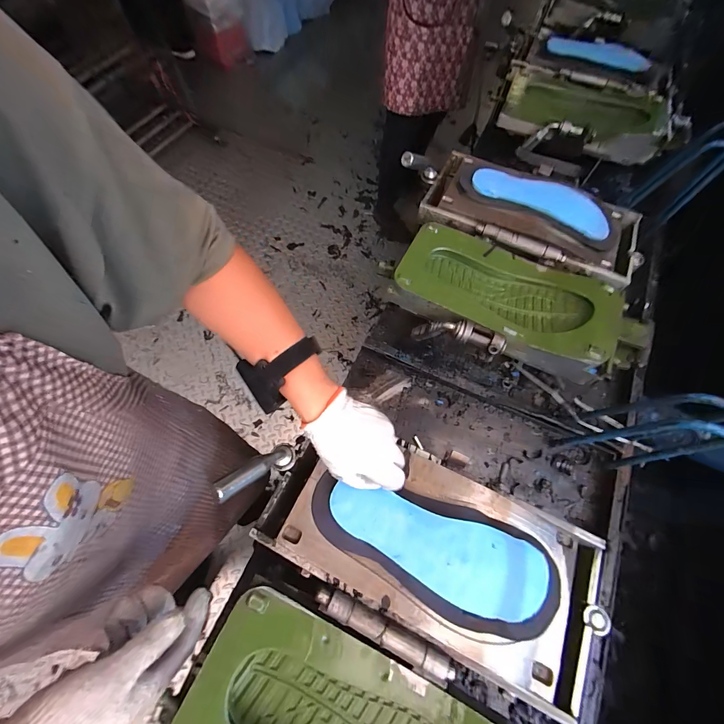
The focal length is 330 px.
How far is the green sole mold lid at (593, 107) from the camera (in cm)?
75.8
